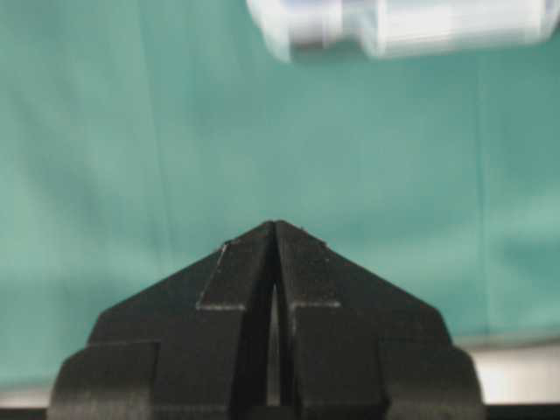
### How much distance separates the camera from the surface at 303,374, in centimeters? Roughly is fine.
About 8 centimeters

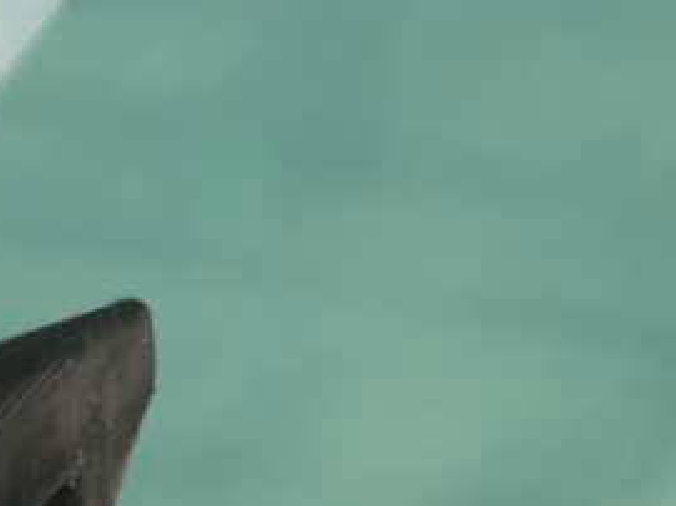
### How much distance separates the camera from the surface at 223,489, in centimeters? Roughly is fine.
About 44 centimeters

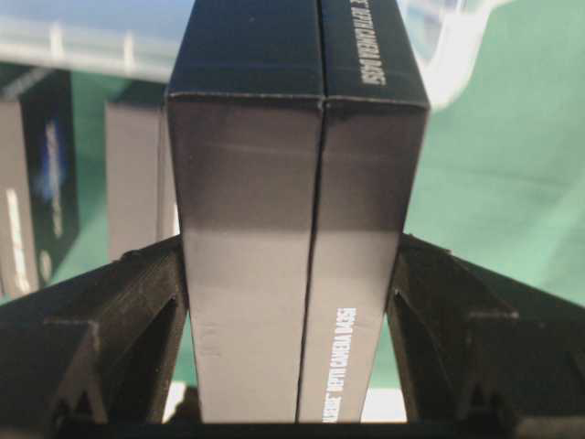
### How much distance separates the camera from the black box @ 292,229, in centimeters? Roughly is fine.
About 13 centimeters

